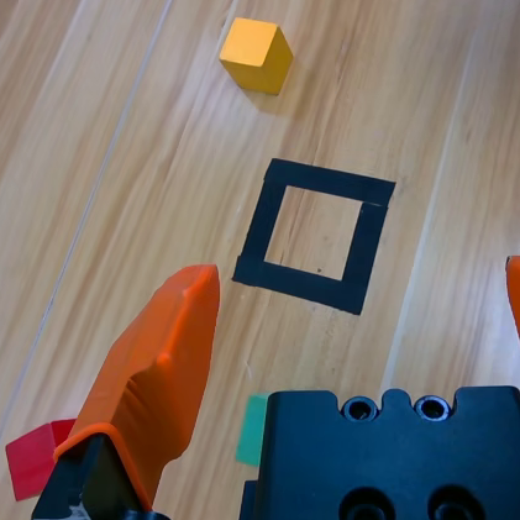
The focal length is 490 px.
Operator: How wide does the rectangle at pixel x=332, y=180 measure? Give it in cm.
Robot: 10.1cm
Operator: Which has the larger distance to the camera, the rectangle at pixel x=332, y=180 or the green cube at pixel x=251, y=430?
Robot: the rectangle
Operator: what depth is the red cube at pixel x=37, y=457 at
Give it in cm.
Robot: 33.1cm
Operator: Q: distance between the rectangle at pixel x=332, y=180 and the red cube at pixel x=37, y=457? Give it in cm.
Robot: 28.6cm
